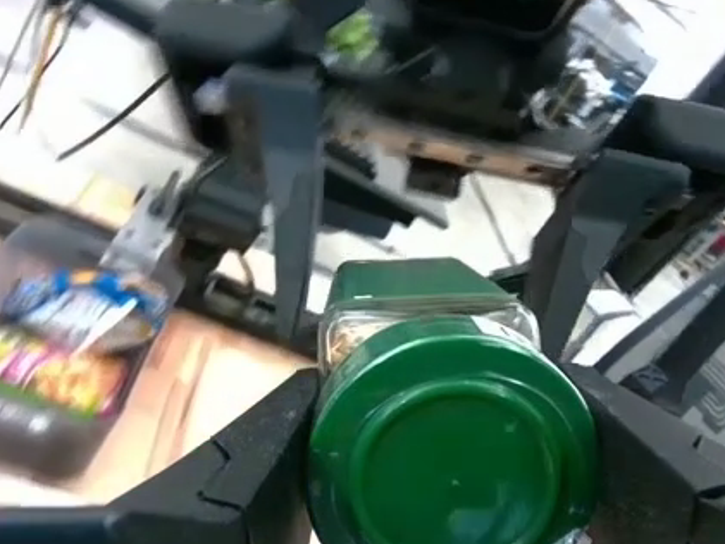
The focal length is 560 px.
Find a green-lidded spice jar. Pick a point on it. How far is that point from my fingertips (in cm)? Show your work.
Where the fingertips would meet: at (435, 390), depth ≈ 11.0 cm
Green-lidded spice jar: at (452, 469), depth ≈ 8.4 cm
Forward = object depth − fingertip depth = 8.4 − 11.0 = -2.6 cm
Right of the fingertips ≈ 0.0 cm
Down from the fingertips ≈ 0.8 cm
Total distance = √(forward² + right² + down²) = √((-2.6)² + 0.0² + 0.8²) = 2.7 cm
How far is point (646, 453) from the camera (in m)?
0.072
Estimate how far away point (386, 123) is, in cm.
18.4
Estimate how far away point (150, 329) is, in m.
0.464
